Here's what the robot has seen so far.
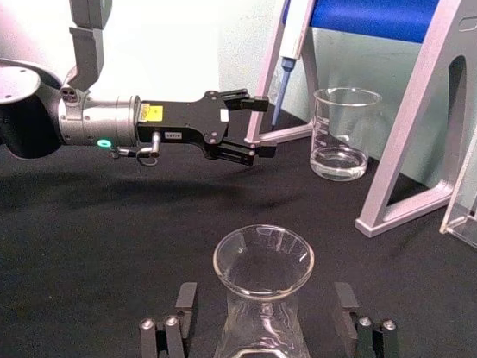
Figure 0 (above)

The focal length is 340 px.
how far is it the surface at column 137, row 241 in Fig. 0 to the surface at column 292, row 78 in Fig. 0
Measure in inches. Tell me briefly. Estimated: 19.4 in.
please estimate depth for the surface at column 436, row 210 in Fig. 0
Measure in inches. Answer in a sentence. It's about 16.8 in away.
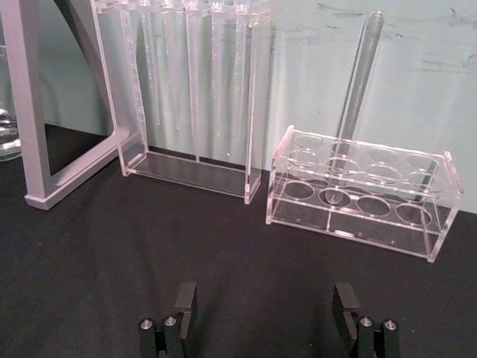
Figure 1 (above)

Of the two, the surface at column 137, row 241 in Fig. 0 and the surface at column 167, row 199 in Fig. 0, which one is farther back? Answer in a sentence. The surface at column 167, row 199 in Fig. 0 is more distant.
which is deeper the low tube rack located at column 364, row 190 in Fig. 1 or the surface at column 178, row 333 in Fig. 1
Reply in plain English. Probably the low tube rack located at column 364, row 190 in Fig. 1.
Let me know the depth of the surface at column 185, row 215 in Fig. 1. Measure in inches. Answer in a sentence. The surface at column 185, row 215 in Fig. 1 sits about 13.3 in away.
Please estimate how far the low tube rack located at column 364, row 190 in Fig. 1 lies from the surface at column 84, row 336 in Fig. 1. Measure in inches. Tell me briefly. About 11.4 in.
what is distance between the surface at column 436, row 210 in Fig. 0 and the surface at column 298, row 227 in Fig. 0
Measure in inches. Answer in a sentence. I'd say 7.3 in.
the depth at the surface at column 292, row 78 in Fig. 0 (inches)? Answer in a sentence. Its depth is about 28.3 in.
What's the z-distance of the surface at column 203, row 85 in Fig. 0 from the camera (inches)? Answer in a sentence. Its depth is about 41.3 in.
